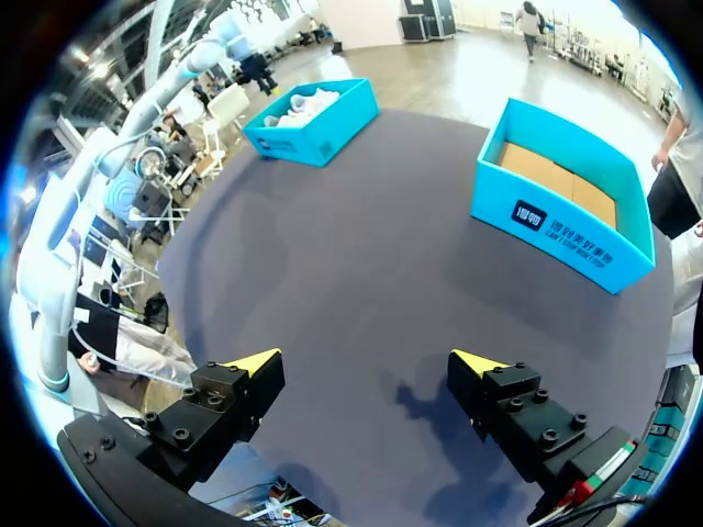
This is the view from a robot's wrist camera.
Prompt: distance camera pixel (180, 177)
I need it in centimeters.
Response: I'd say 160.5 centimeters.

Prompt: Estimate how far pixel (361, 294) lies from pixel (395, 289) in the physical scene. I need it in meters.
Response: 0.062 meters

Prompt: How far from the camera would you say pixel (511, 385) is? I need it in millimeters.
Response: It's roughly 63 millimeters from the lens.

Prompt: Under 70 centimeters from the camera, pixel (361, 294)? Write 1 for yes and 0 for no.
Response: 1

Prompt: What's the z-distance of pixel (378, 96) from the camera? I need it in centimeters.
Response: The camera is 223.4 centimeters from pixel (378, 96).

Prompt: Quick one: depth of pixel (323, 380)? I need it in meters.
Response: 0.366 meters from the camera.

